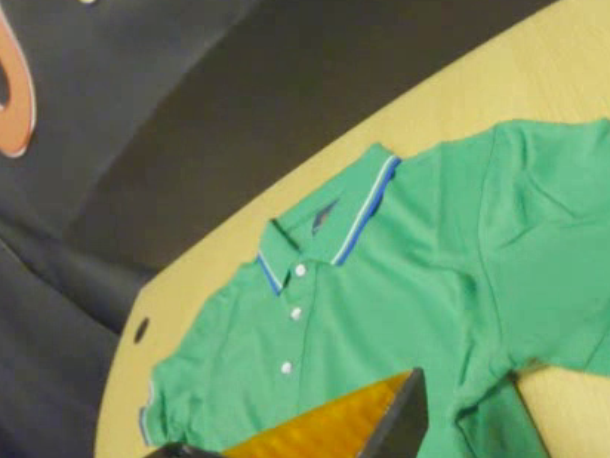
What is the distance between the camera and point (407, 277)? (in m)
0.259
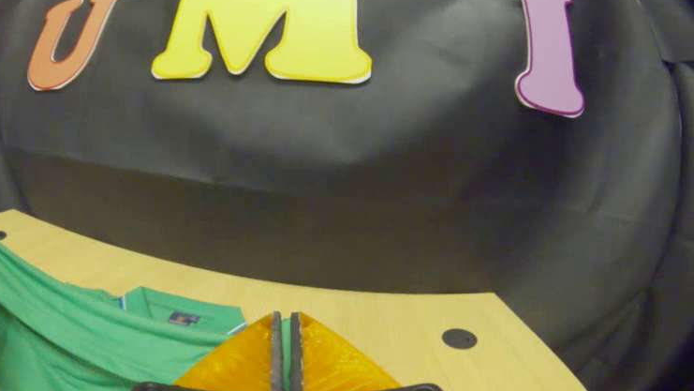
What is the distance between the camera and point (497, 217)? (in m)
0.548
